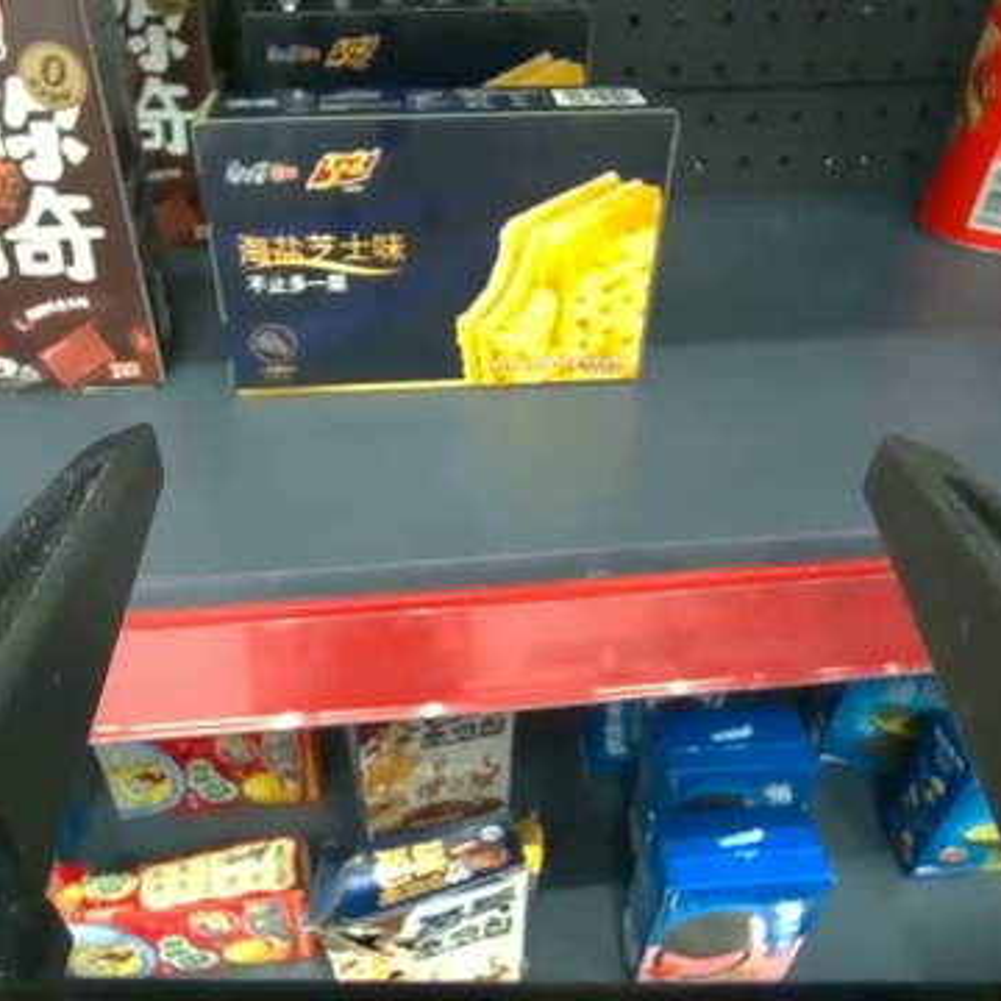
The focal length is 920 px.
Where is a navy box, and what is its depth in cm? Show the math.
Location: (446, 251)
Opposite edges: (210, 248), (663, 232)
Span in pixels = √((663 - 210)² + (248 - 232)²) = 453 px
Actual span ≈ 14.9 cm
Depth = focal length × actual span / span in pixels = 920 × 14.9 / 453 = 30.3 cm
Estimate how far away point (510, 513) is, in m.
0.28
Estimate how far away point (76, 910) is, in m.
0.50
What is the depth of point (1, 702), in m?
0.08
